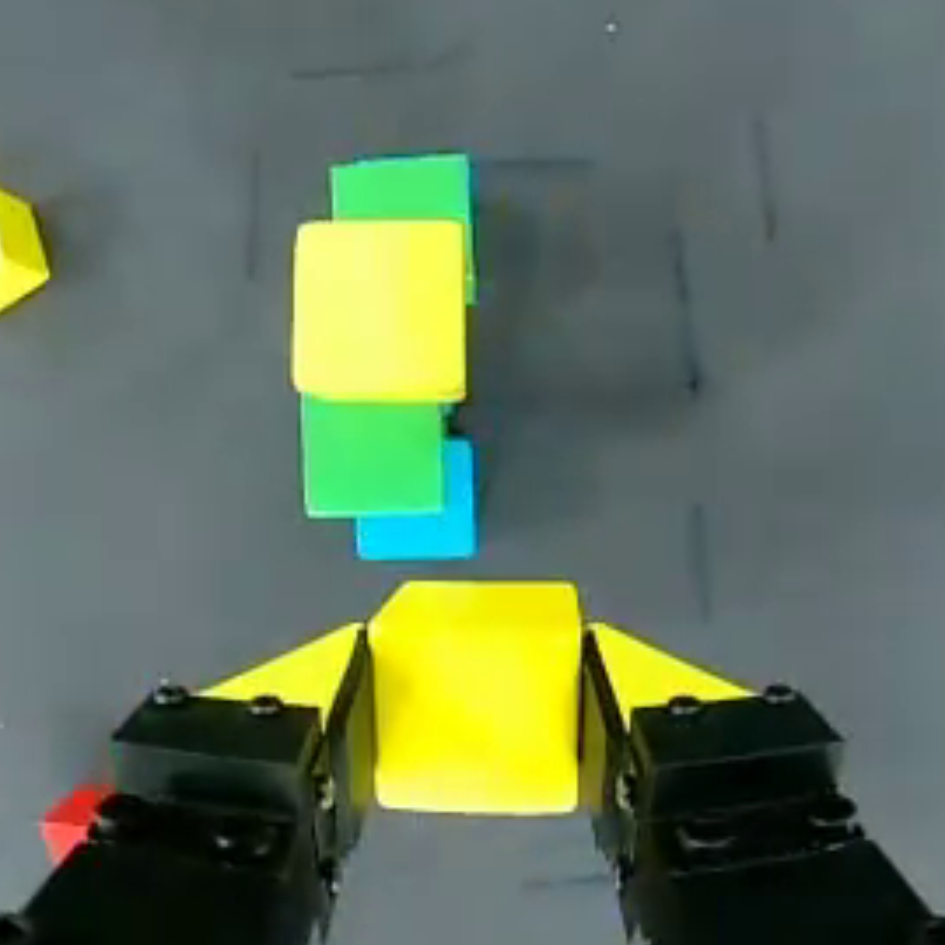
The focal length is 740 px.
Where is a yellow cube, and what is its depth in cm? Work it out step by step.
Position in the image: (376, 285)
Opposite edges: (378, 222), (378, 400)
Apparent size = 400 − 222 = 178 px
Real size ≈ 3.1 cm
Distance from the camera = focal length × real size ÷ apparent size = 740 × 3.1 ÷ 178 = 12.9 cm
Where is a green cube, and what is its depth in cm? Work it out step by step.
Position in the image: (365, 453)
Opposite edges: (302, 456), (442, 456)
Apparent size = 442 − 302 = 140 px
Real size ≈ 3.0 cm
Distance from the camera = focal length × real size ÷ apparent size = 740 × 3.0 ÷ 140 = 15.9 cm
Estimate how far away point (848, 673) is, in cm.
20.7
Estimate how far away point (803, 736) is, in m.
0.067
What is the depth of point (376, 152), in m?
0.221
